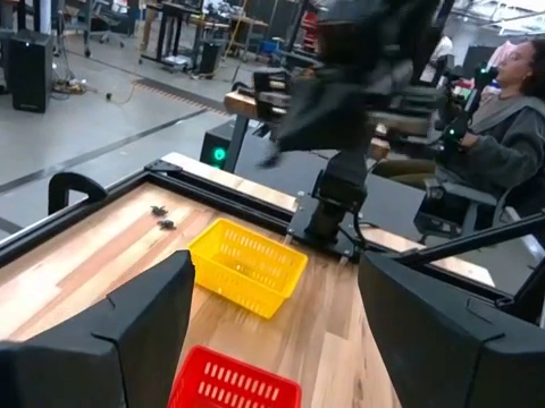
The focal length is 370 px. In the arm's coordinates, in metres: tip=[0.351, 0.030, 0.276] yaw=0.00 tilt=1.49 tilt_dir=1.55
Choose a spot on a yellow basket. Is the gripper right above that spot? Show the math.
Yellow basket: pixel (253, 287)
Where the gripper would land: below the picture
Error right in the picture ≈ 0.052 m
Error up in the picture ≈ 0.296 m
Picture right, in the arm's axes = (cos(yaw), sin(yaw)) = (cos(0.00), sin(0.00)) = (1.000, 0.000)
Picture up, in the arm's axes = (-sin(yaw), cos(yaw)) = (0.000, 1.000)
Move = error right × picture right + error up × picture up = 0.052 × (1.000, 0.000) + 0.296 × (0.000, 1.000) = (0.052, 0.296) m
Target = tip + move = (0.351, 0.030) + (0.052, 0.296) = (0.403, 0.326) m
Length of the move = √(0.052² + 0.296²) = 0.301 m
Lined up (within 0.02 m)? 0.301 ≥ 0.02, so no
